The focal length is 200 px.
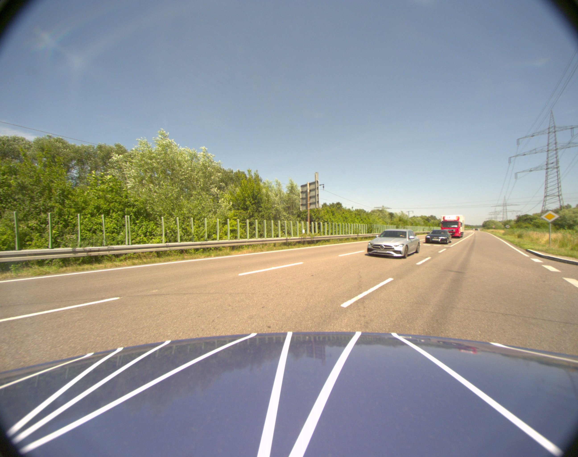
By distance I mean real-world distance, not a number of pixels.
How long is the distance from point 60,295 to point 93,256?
10.1 ft

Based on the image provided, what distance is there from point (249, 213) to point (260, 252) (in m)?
3.86

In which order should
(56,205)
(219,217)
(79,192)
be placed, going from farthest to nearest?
(219,217)
(79,192)
(56,205)

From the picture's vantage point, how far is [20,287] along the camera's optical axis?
5.37m

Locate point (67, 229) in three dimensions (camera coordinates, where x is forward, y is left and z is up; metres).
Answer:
(8.60, 9.42, 0.05)

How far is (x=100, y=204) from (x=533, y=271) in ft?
61.5

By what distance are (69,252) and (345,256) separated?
11.4m

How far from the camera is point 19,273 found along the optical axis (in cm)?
647

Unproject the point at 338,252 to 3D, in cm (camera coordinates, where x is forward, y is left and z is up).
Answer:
(1302, -307, -139)

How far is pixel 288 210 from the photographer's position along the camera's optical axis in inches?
849

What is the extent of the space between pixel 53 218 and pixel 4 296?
16.8ft

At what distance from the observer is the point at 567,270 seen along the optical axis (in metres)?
8.28

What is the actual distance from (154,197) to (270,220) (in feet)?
28.0

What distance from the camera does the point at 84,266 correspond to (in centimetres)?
740

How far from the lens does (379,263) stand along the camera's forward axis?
367 inches

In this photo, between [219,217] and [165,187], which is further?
[219,217]

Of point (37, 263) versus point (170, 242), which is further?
point (170, 242)

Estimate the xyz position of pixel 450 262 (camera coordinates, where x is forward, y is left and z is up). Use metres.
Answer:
(10.06, -7.94, -1.54)

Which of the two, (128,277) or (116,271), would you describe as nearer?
(128,277)

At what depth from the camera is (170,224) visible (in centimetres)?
1106

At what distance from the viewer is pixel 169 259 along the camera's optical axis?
9.46 meters

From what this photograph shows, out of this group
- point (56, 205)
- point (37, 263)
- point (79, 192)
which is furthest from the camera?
point (79, 192)

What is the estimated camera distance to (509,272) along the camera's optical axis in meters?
7.76
